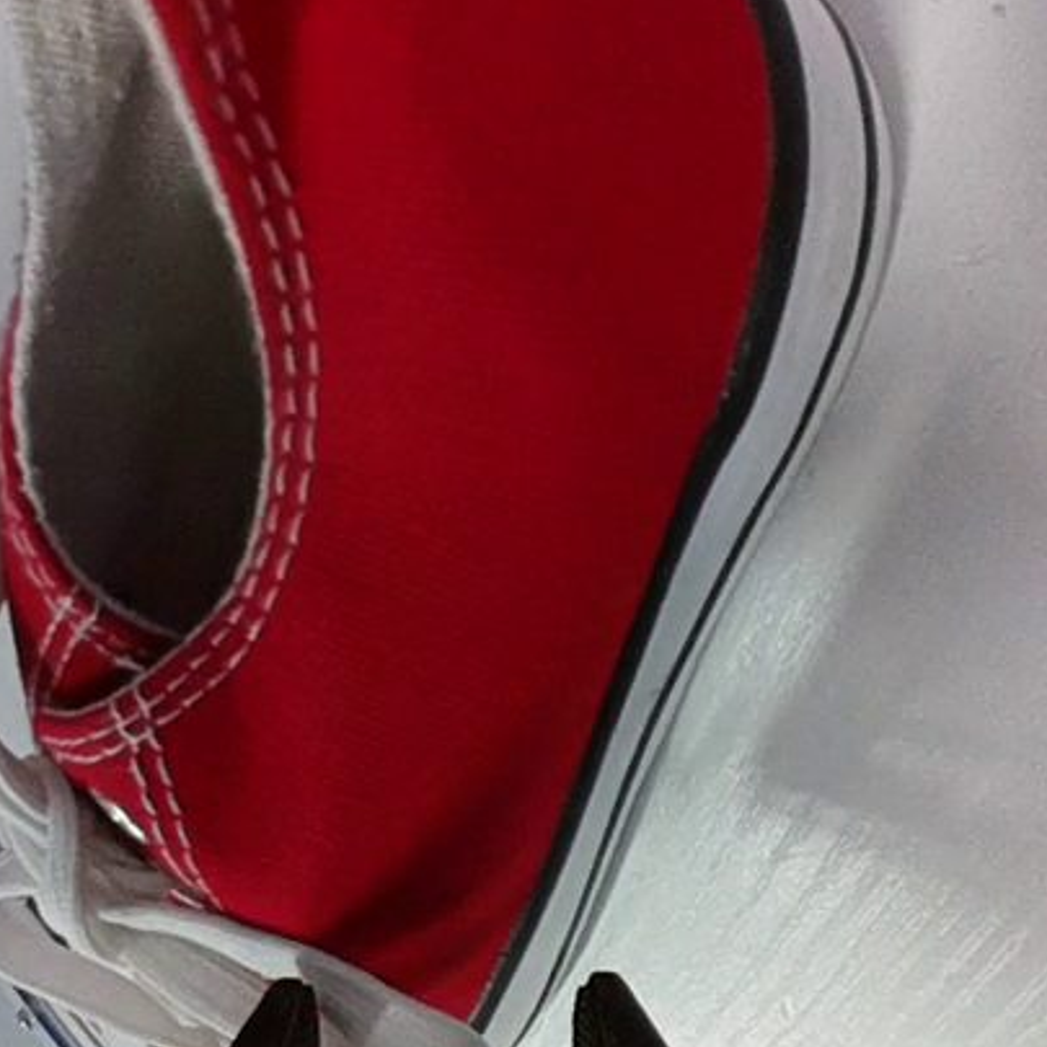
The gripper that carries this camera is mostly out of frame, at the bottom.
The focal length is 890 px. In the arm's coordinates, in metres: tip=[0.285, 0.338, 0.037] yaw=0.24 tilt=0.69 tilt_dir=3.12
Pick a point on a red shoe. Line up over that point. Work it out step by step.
Red shoe: pixel (448, 285)
Going straight down, the gripper lands at: (514, 963)
Offset right in the picture ≈ 0.005 m (measured parallel to the ground, though from here the point appears left of the landing spot)
Offset up in the picture ≈ 0.078 m
Picture right, in the arm's axes = (cos(yaw), sin(yaw)) = (cos(0.24), sin(0.24)) = (0.971, 0.238)
Picture up, in the arm's axes = (-sin(yaw), cos(yaw)) = (-0.238, 0.971)
Move = offset right × picture right + offset up × picture up = 0.005 × (0.971, 0.238) + 0.078 × (-0.238, 0.971) = (-0.014, 0.077) m
New position = tip + move = (0.285, 0.338) + (-0.014, 0.077) = (0.271, 0.415) m
Distance to move = √((-0.014)² + 0.077²) = 0.078 m
Lined up before the move (within 0.02 m)? 0.078 ≥ 0.02, so no
